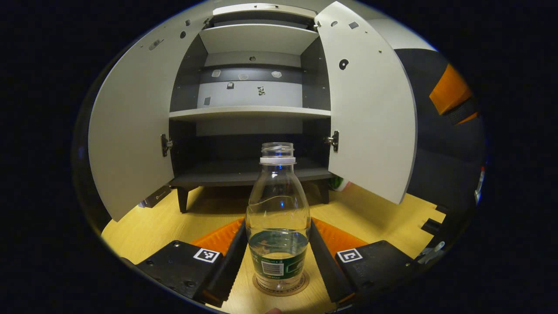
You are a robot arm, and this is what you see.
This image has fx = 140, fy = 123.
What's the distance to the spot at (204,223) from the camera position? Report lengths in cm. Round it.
31
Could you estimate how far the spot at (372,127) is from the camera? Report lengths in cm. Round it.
23
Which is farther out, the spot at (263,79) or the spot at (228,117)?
spot at (263,79)
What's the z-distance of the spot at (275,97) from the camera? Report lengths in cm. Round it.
60
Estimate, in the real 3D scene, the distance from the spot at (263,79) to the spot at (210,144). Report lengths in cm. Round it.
42
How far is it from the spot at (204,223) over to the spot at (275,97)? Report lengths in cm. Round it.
63
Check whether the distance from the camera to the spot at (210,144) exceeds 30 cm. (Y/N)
Y
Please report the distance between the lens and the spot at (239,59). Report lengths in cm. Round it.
50
